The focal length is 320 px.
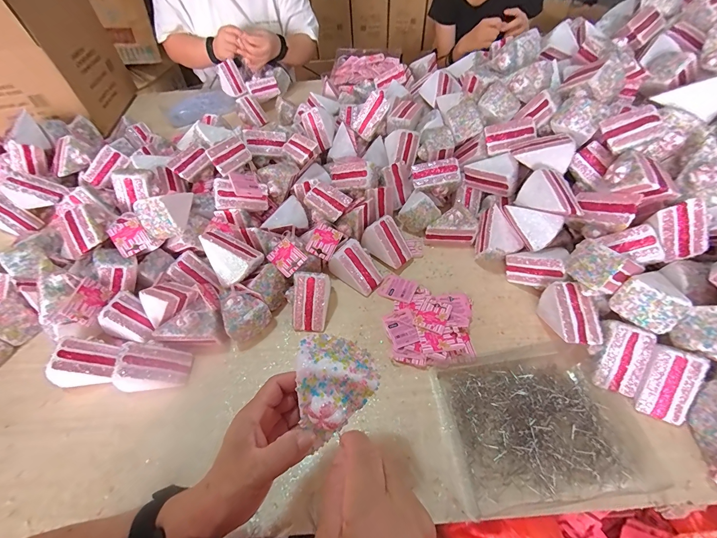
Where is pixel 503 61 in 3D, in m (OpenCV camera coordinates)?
(0.308, -0.439, 0.669)

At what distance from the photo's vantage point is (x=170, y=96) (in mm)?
1029

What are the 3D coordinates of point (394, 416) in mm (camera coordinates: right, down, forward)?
(48, 201, 431)

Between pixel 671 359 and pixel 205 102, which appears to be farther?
pixel 205 102

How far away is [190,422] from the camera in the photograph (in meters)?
0.44

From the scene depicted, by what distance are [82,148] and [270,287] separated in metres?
0.59

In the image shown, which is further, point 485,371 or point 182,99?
point 182,99

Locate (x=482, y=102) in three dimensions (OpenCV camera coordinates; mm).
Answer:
(245, -328, 622)

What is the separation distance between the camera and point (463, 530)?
460 millimetres

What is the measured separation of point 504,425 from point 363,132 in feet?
2.07

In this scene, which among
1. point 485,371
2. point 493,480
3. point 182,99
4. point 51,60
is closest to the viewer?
point 493,480

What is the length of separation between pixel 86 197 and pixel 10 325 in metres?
0.24

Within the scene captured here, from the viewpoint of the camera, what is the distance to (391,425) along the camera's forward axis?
424 mm

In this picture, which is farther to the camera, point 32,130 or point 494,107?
point 32,130

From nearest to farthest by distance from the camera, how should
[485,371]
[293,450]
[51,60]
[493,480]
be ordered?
[293,450] → [493,480] → [485,371] → [51,60]

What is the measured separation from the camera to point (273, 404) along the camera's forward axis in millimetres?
283

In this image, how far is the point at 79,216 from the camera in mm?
524

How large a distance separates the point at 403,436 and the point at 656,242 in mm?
440

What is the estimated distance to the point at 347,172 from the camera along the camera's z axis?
618 millimetres

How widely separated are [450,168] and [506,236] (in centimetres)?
17.7

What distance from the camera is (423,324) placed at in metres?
0.48

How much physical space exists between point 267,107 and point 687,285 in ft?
3.55

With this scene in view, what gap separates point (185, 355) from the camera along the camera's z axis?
1.612 ft
